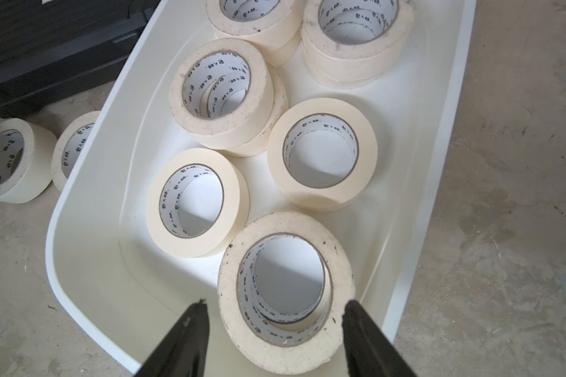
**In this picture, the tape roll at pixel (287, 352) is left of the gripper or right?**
Right.

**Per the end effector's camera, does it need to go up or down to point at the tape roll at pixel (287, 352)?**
Down.

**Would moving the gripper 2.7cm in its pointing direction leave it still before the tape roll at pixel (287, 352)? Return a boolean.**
True

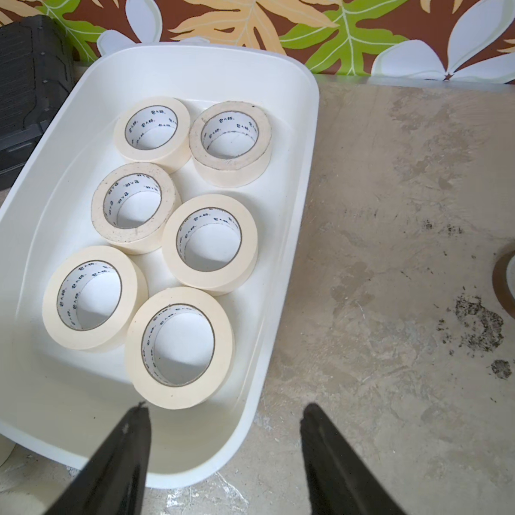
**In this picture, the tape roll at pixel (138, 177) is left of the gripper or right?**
Left.

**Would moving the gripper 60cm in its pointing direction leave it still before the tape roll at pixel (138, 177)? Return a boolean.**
False

